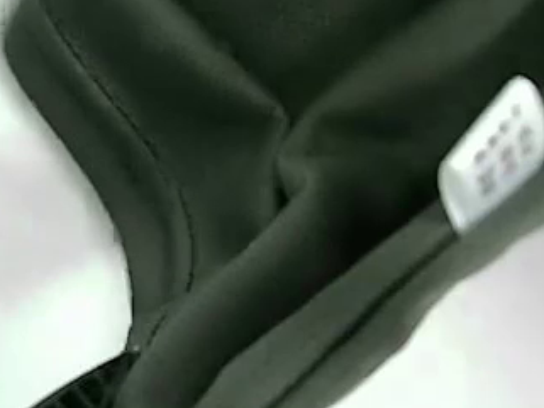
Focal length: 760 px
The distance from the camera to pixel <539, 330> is 7.1 in.
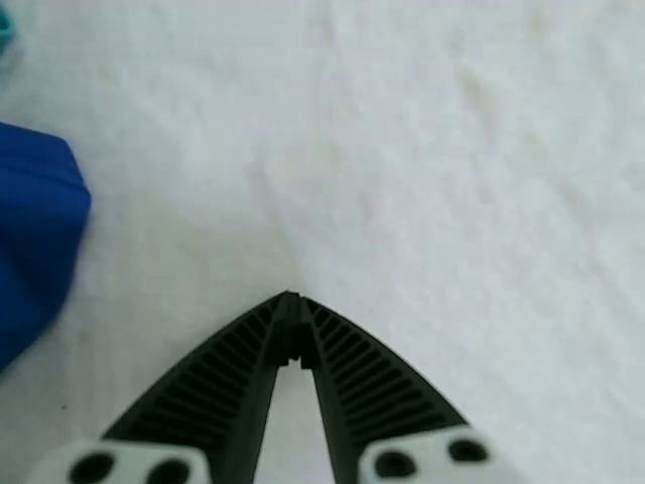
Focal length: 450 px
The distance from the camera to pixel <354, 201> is 4.8 in.
